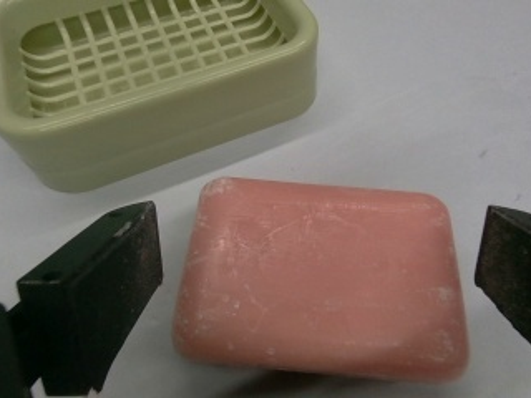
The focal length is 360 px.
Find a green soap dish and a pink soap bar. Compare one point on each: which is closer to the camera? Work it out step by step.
Green soap dish: pixel (110, 67), depth ~ 14.9 cm
Pink soap bar: pixel (319, 287), depth ~ 9.2 cm
Compare the depths: 9.2 < 14.9
Closer to the camera: pink soap bar
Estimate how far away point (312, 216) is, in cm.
9.3
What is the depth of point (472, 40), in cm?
18.4
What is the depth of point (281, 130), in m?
0.154
